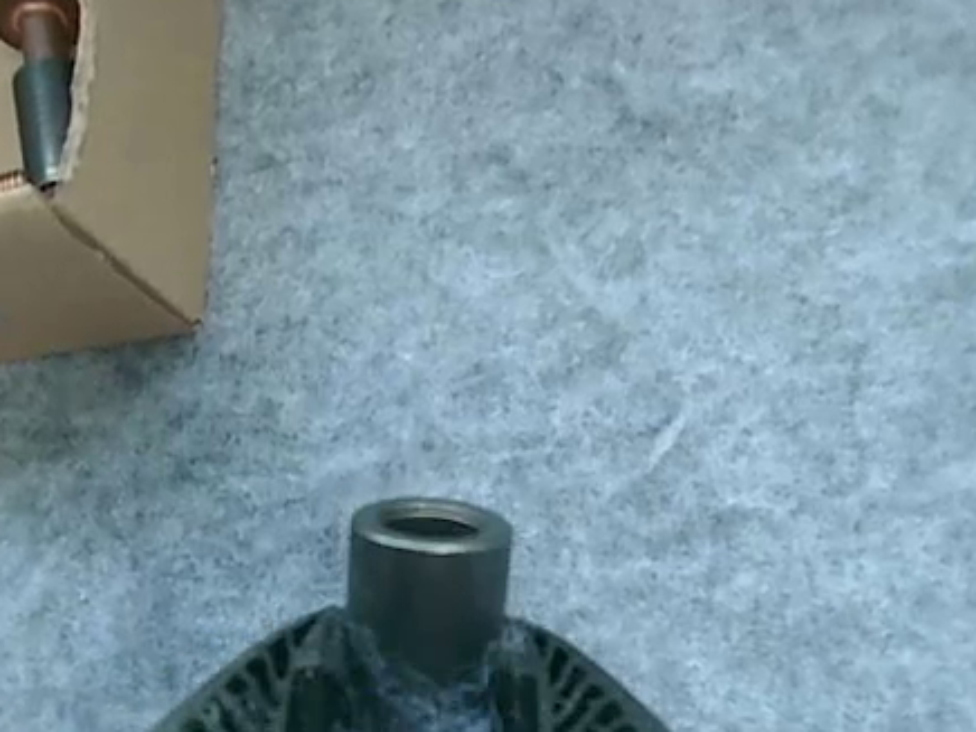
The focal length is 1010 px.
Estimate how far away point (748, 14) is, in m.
0.196
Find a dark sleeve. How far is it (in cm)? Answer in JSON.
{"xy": [433, 571], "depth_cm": 10.8}
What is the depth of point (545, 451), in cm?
18.0
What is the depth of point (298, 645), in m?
0.116
